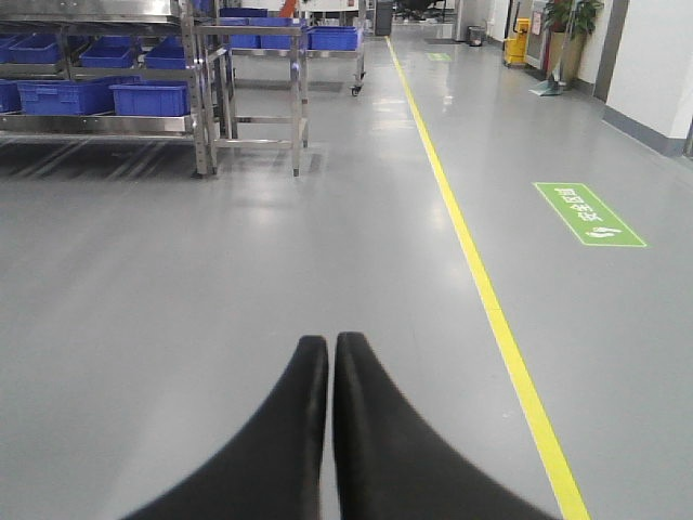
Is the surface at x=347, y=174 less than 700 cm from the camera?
yes
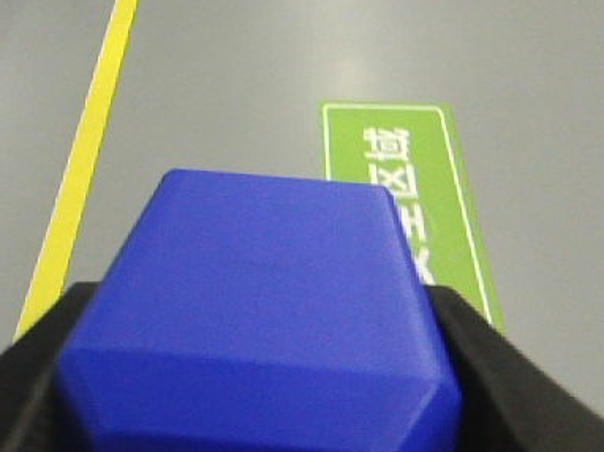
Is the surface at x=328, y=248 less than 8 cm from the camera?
no
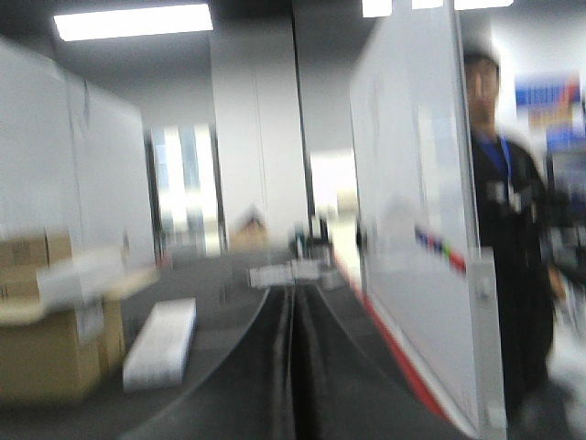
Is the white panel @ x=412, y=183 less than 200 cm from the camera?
yes
